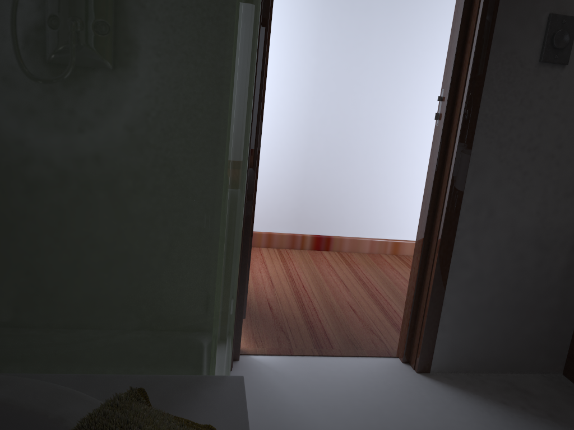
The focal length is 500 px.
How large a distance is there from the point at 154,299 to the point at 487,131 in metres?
1.37

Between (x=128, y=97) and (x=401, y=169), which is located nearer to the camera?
(x=128, y=97)

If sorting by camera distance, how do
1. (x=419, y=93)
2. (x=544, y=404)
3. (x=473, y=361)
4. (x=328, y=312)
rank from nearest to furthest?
(x=544, y=404) → (x=473, y=361) → (x=328, y=312) → (x=419, y=93)

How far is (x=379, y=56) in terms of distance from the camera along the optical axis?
10.7 feet

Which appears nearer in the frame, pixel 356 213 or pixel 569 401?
pixel 569 401

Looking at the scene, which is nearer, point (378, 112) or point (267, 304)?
point (267, 304)

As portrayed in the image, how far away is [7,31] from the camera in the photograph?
850 mm

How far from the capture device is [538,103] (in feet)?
5.96

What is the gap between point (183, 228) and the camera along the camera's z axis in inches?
38.5

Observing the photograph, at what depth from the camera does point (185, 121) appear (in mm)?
930

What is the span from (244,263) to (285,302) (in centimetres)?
75

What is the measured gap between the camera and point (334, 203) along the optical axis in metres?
3.46

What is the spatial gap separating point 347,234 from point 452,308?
5.23 ft

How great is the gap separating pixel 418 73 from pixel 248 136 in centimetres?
268

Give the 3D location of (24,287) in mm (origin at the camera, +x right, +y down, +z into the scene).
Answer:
(-508, 140, 962)

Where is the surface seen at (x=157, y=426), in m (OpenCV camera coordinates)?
(-0.21, 0.34, 0.79)

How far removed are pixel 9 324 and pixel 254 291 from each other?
174 cm

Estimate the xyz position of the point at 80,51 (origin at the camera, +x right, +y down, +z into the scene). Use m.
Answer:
(-0.36, -0.29, 0.87)

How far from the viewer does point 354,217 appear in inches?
138

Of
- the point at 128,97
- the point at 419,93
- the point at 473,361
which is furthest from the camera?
the point at 419,93

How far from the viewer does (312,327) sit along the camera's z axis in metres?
2.32

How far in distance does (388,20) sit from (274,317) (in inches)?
81.2

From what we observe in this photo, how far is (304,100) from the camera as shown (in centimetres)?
326
